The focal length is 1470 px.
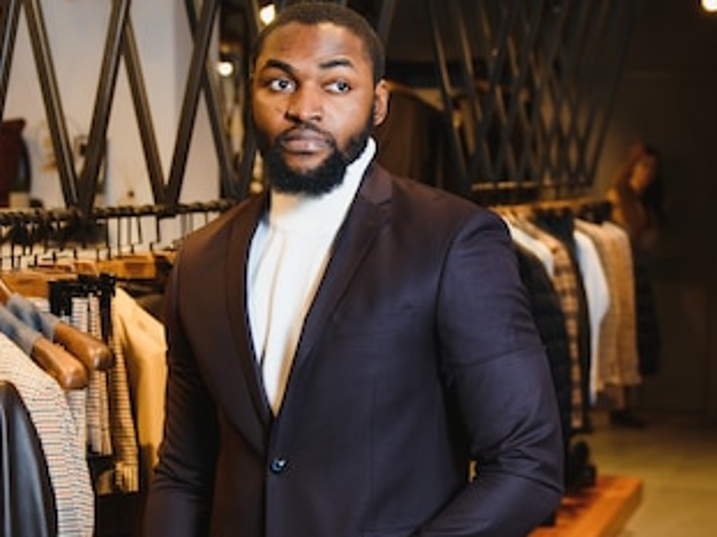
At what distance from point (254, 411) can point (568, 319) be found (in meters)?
4.29

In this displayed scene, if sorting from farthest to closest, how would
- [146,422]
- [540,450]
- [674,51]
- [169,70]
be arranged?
[674,51]
[169,70]
[146,422]
[540,450]

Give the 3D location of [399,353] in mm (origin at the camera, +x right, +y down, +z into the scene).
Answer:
(54, 112, 1925)

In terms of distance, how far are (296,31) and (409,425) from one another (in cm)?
54

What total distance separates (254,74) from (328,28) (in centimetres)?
13

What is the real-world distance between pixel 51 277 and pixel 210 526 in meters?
1.18

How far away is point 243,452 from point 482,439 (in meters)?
0.34

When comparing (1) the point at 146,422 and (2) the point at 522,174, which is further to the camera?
(2) the point at 522,174

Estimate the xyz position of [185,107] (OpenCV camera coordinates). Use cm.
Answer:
(-47, -44, 398)

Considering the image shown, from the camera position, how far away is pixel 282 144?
197cm

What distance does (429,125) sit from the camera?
799cm

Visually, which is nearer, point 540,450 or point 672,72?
point 540,450

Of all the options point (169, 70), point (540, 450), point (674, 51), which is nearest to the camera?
point (540, 450)

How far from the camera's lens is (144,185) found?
6.25 metres

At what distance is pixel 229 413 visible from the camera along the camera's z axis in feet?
6.58

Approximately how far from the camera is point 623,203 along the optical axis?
9418 mm

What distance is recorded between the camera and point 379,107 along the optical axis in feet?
6.81

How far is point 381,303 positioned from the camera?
1920mm

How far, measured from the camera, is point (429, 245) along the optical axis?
1.95 meters

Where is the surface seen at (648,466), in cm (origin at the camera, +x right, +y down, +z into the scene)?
(163, 112, 829)

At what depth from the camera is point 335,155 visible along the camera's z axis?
1.98 metres

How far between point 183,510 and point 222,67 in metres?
8.54

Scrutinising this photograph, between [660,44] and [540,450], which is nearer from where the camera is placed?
[540,450]
